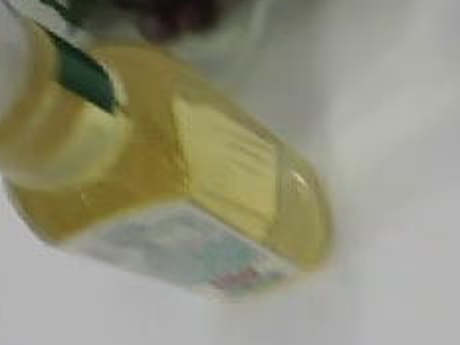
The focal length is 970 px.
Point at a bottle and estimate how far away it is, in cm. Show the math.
Location: (131, 167)
Edges: (52, 242), (121, 46)
Apparent size = √((121 − 52)² + (242 − 46)²) = 208 px
True size ≈ 6.2 cm
Distance = focal length × true size ÷ apparent size = 970 × 6.2 ÷ 208 = 28.9 cm
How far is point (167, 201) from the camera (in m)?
0.29
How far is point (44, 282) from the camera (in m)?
0.44
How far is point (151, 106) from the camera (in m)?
0.28
